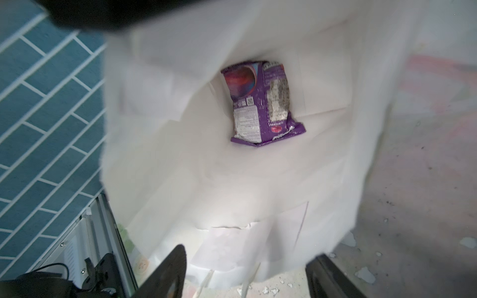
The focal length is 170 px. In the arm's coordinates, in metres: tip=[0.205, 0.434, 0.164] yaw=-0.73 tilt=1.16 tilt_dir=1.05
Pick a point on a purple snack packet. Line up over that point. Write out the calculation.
Purple snack packet: pixel (257, 83)
Where the gripper would land: (293, 273)
Offset right in the picture: about 0.006 m, after correcting for the viewing angle (in raw pixels, the point is left of the landing spot)
Offset up in the picture: about 0.236 m
Picture right, in the arm's axes = (cos(yaw), sin(yaw)) = (cos(-0.73), sin(-0.73)) = (0.745, -0.667)
Picture up, in the arm's axes = (-sin(yaw), cos(yaw)) = (0.667, 0.745)
Move = offset right * picture right + offset up * picture up = 0.006 * (0.745, -0.667) + 0.236 * (0.667, 0.745) = (0.162, 0.172) m
Target = tip + move = (0.205, 0.434) + (0.162, 0.172) = (0.367, 0.606) m
Length of the move = sqrt(0.162^2 + 0.172^2) = 0.236 m
Lined up before moving (within 0.02 m)? 0.236 >= 0.02, so no
